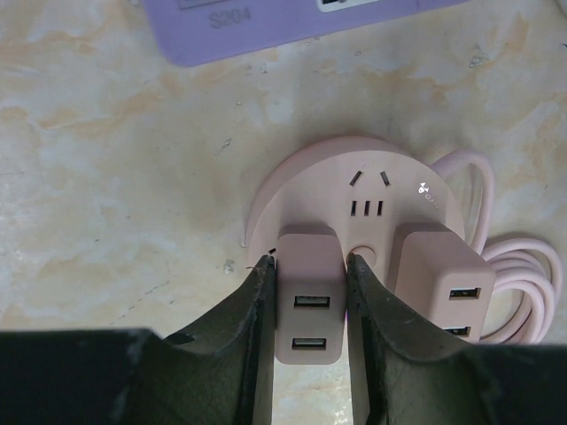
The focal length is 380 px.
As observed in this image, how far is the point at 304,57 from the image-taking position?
17.7 cm

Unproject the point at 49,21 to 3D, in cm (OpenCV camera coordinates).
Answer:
(-9.0, -7.4, 15.4)

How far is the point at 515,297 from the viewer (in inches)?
10.37

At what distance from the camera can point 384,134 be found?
19.9 centimetres

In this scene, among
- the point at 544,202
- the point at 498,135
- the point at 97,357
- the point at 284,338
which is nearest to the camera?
the point at 97,357

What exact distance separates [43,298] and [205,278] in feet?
0.248

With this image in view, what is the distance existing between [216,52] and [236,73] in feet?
0.107

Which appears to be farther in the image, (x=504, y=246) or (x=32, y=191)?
(x=504, y=246)

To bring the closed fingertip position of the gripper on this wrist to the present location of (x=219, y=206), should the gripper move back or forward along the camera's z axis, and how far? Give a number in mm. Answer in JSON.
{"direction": "forward", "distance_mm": 45}

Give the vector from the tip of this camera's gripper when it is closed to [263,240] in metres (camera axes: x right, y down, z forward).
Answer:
(-0.020, -0.007, 0.023)

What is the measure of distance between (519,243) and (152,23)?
0.243 meters

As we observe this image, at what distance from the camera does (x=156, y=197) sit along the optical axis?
186mm

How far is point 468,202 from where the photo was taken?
22.5cm

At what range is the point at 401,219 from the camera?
6.81 inches

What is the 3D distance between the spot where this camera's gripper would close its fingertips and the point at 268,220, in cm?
3.1

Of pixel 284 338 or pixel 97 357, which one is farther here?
pixel 284 338

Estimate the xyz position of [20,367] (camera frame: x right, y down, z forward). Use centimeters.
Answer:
(-2.2, 1.3, 3.4)

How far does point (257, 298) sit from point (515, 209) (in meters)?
0.209

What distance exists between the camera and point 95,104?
0.549 ft

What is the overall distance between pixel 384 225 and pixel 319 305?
0.058 m

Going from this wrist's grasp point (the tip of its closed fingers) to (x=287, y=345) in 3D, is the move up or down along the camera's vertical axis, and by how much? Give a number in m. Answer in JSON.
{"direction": "down", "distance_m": 0.029}

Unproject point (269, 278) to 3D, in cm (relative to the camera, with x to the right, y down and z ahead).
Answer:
(-0.4, 2.0, 11.7)

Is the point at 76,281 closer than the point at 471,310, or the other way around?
the point at 471,310

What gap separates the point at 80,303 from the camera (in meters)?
0.197

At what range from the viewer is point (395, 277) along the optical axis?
17.2 cm

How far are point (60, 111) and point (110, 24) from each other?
41 mm

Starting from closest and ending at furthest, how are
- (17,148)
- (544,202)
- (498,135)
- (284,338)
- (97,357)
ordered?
(97,357) → (284,338) → (17,148) → (498,135) → (544,202)
